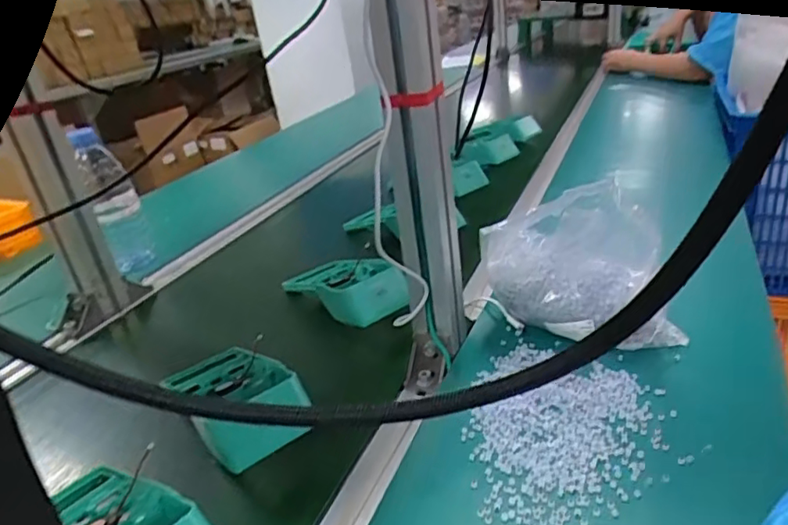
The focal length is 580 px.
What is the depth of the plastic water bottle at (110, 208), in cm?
80.8
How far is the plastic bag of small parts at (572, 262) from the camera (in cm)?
57.6
